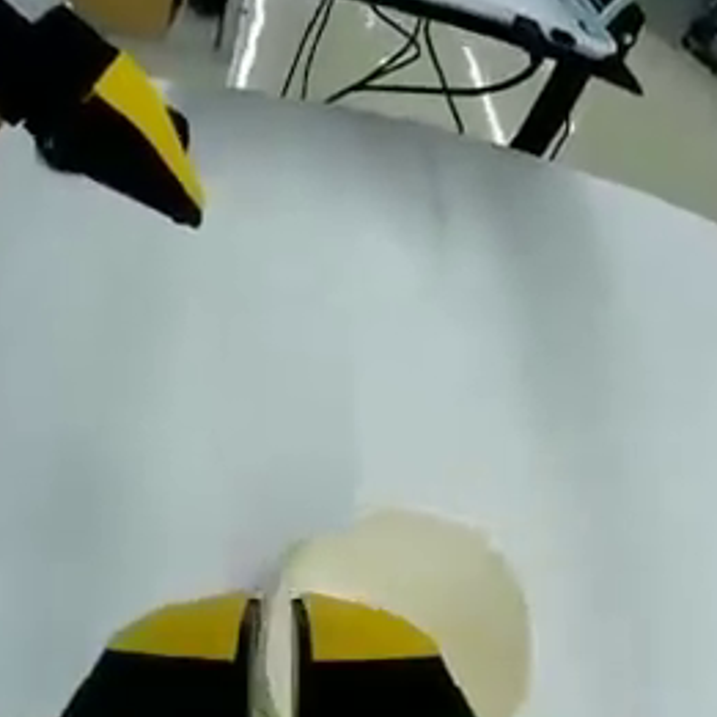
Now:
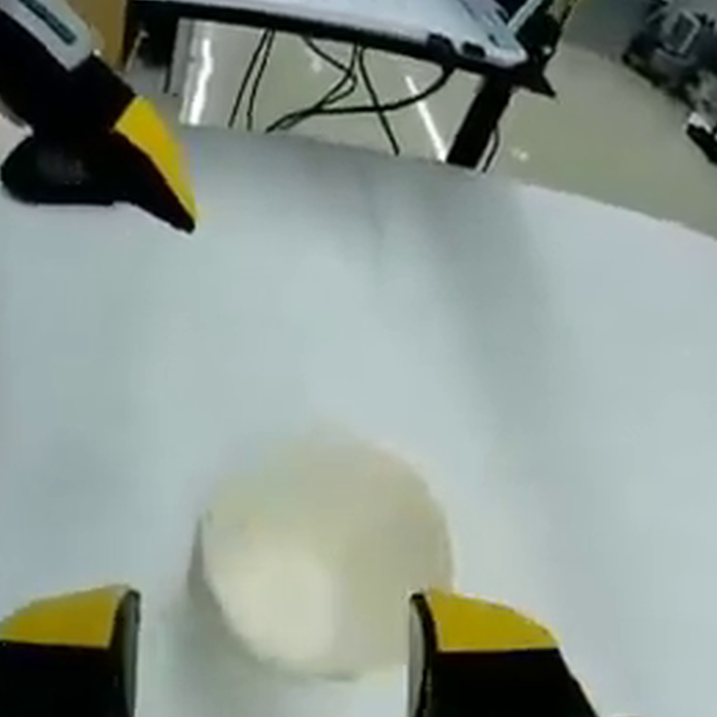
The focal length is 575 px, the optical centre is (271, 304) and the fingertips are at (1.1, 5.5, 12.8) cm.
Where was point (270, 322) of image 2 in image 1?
[316, 317]
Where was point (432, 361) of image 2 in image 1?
[488, 369]
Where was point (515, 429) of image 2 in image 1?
[566, 449]
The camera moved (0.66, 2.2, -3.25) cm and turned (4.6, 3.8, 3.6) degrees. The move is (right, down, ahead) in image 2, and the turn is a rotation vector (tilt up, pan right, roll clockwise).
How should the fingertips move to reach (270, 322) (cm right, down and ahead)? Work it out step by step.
Match in image 1: (316, 317)
Lens distortion: small
Without the rotation = (316, 317) rotated by (-4.6, -3.8, -3.6) degrees = (280, 362)
Shift in y = 362 − 322 = 40 px
Pixels from centre = 362 − 304 = 58 px
Depth = (focal length × move down − pixels from centre × move ahead) ÷ shift = (575 × 2.2 − 58 × (-3.25)) ÷ 40 = (1265 − (-188.5)) ÷ 40 = 1453.5 ÷ 40 = 36.3 cm
Right of the camera = (x − centre x) × depth ÷ focal length = (270 − 271) × 36.3 ÷ 575 = -0.1 cm
Down from the camera = (y − centre y) × depth ÷ focal length = (322 − 304) × 36.3 ÷ 575 = 1.1 cm
From the fingertips = (right, down, depth) − fingertips = (-0.1, 1.1, 36.3) − (1.1, 5.5, 12.8) = (-1.2, -4.4, 23.5) cm
Between the fingers? no
